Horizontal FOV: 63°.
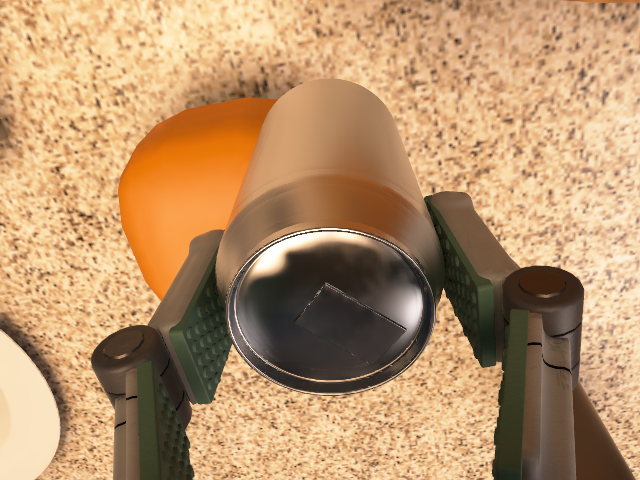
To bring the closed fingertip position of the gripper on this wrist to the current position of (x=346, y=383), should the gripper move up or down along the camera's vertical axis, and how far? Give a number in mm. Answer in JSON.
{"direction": "down", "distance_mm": 31}

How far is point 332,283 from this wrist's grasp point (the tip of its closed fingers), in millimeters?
36

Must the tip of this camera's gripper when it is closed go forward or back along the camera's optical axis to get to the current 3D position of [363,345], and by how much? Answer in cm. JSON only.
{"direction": "back", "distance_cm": 2.9}

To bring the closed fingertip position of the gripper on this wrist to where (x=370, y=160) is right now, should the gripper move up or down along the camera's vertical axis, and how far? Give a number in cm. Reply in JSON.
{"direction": "up", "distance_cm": 2.7}

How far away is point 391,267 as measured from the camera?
0.120m

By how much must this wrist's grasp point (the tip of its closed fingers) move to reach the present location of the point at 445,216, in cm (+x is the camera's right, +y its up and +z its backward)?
(3.0, 1.3, 1.5)

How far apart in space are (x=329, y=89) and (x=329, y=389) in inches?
4.38

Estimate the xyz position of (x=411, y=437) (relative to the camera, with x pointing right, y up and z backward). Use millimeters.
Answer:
(95, -206, -547)

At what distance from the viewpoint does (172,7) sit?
347mm

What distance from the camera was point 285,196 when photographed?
0.398 ft

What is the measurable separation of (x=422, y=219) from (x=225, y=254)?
4.9cm

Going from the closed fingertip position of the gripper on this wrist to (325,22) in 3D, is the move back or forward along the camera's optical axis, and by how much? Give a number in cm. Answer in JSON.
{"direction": "forward", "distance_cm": 19.2}

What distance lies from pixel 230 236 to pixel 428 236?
0.048m

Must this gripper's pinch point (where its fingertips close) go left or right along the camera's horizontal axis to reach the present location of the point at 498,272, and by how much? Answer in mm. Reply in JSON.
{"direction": "right", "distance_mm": 35}

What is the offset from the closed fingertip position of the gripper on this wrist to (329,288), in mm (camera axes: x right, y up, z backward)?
(-2, -5, 37)

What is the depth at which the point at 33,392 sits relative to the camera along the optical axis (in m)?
0.502

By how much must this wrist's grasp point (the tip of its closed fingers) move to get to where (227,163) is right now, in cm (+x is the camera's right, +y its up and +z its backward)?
(-5.3, 4.7, -11.8)

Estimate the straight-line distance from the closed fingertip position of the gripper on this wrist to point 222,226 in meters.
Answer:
0.134

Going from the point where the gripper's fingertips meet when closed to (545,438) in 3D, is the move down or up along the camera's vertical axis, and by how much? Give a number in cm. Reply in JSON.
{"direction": "down", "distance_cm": 2.6}

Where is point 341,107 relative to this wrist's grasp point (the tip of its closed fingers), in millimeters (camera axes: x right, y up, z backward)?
(3, 50, -16)
